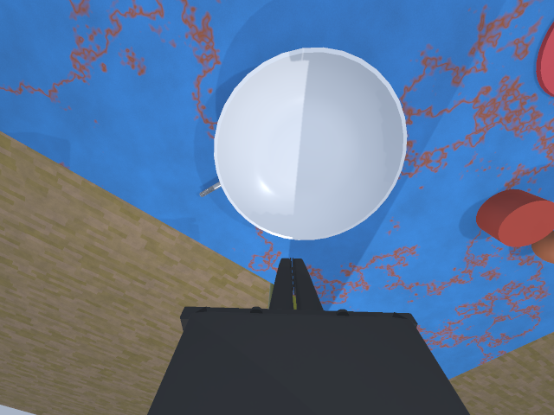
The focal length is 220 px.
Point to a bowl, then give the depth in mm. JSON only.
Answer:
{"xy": [310, 143], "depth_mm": 225}

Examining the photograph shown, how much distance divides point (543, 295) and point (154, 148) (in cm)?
56.4

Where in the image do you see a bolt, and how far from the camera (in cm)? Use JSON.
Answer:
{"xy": [210, 189], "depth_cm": 24.6}

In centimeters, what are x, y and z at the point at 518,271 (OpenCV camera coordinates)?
(33.2, 8.8, 29.7)

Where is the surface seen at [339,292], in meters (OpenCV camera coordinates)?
(0.095, 0.129, 0.326)

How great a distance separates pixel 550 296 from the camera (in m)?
0.32

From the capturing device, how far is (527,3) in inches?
6.85

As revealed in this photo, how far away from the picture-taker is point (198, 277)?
1520 mm

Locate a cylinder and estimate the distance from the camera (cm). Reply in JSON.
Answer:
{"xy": [516, 217], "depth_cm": 22.6}

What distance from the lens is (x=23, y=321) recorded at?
1.80 meters

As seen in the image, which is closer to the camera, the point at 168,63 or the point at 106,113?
the point at 168,63

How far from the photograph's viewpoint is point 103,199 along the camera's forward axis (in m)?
1.26

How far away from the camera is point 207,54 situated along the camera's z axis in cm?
19.5

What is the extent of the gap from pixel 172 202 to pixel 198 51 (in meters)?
0.16

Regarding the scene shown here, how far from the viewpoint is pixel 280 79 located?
0.18 m

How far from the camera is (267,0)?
6.99 inches

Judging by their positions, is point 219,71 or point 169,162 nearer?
point 219,71

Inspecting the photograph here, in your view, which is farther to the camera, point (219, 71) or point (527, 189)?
point (527, 189)

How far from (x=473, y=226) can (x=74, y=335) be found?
109.71 inches

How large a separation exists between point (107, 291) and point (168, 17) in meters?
2.01
